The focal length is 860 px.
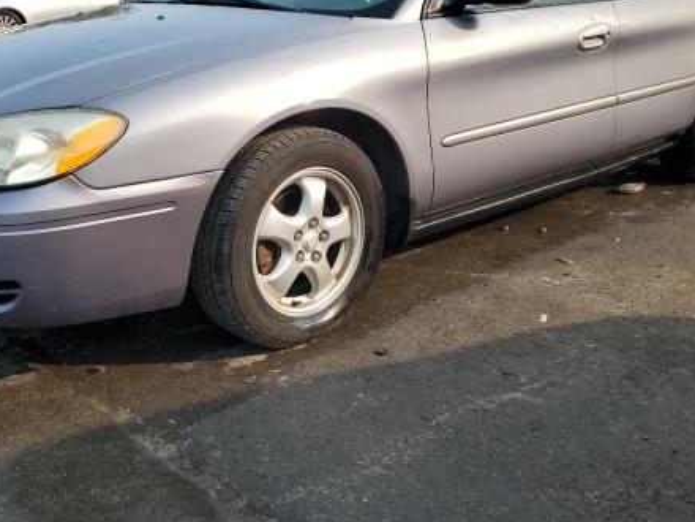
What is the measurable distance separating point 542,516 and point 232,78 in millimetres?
1477

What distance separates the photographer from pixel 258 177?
8.47 ft

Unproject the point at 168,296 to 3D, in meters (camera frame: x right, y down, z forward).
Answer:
(-0.54, 0.11, 2.57)

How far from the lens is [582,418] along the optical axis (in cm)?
246

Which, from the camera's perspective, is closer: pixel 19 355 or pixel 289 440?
pixel 289 440

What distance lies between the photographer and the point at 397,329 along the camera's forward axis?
305cm

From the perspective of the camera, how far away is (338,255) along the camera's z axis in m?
3.00

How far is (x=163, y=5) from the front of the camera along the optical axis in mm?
3408

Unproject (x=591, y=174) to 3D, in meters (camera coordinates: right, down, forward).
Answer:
(1.10, -0.39, 3.94)

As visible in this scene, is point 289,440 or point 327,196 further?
point 327,196

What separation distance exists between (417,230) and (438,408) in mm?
869

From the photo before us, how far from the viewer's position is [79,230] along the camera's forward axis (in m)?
2.31

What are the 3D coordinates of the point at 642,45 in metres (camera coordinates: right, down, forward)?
(1.32, -0.97, 3.91)

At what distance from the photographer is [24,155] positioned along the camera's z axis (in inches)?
90.8

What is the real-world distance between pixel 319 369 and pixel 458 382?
434 mm

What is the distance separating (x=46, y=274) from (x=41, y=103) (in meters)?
0.49

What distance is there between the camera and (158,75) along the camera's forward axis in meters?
2.50

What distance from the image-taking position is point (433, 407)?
2518mm

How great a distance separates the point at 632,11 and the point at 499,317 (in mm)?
1655

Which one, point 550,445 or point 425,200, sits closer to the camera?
point 550,445

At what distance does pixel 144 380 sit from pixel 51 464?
496 millimetres
